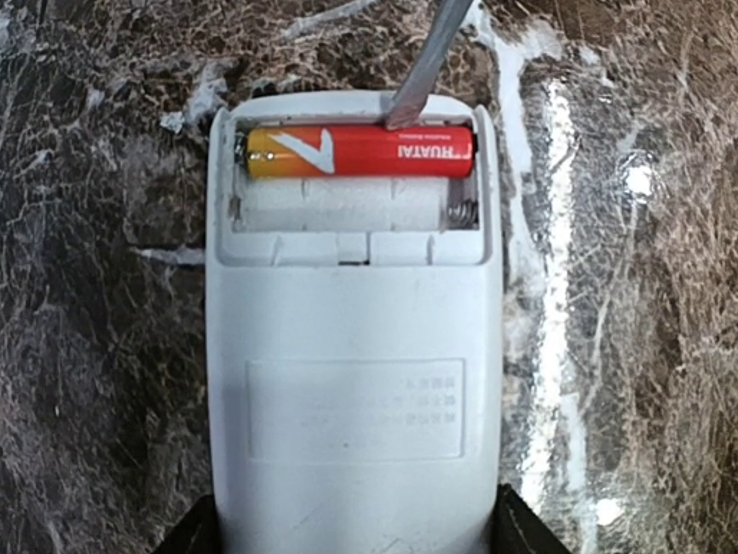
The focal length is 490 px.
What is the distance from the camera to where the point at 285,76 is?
103 millimetres

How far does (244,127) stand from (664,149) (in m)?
0.095

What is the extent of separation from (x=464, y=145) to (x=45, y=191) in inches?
3.95

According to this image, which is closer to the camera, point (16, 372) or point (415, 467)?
point (415, 467)

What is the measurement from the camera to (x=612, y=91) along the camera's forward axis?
0.101m

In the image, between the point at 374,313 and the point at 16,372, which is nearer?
the point at 374,313

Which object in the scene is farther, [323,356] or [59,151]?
[59,151]

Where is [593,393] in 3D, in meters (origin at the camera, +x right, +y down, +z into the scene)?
(0.050, 0.026, 0.100)

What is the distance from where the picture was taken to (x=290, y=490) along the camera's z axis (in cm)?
8.1

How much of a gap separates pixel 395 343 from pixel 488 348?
0.017 meters

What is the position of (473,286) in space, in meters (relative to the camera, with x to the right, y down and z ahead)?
(0.018, 0.002, 0.084)

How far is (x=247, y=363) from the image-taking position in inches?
3.21

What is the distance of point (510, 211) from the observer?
0.331 feet

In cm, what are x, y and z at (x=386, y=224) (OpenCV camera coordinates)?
(0.3, -1.0, 9.0)

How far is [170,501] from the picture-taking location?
10.2 cm

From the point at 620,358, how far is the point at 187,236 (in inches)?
3.94

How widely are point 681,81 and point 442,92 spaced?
0.208 feet

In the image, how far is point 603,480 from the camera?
0.099 metres

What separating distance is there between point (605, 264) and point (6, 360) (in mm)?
149

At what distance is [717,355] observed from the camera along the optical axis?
9.9cm

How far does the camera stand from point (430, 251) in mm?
86
